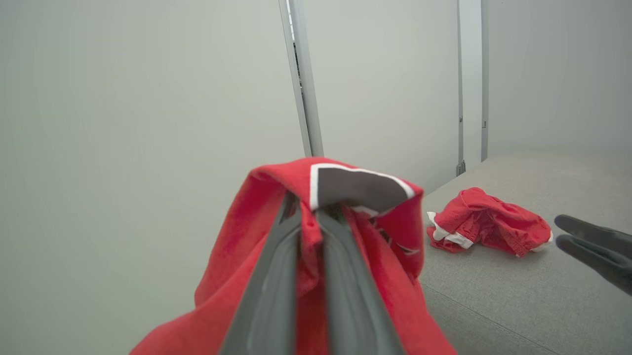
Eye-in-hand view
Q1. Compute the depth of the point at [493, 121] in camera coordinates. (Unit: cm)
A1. 115.8 centimetres or so.

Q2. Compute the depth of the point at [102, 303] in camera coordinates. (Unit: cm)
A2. Around 49.7 centimetres.

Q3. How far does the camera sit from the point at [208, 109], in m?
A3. It's about 0.580 metres away.

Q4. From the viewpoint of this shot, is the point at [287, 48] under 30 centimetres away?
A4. No.

